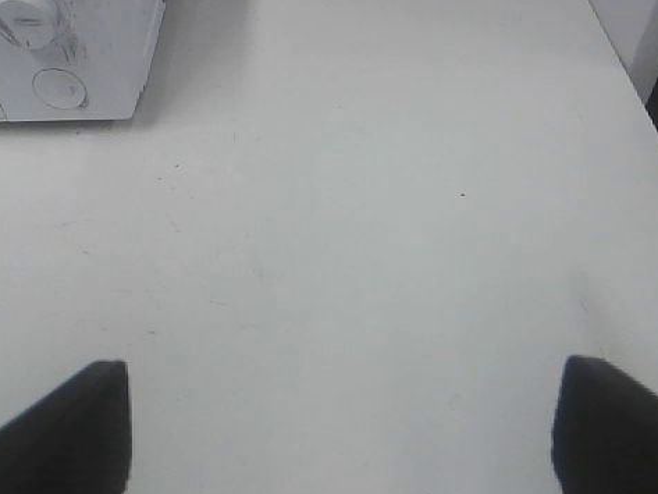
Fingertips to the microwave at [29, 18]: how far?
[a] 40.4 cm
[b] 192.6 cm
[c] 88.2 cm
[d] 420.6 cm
a
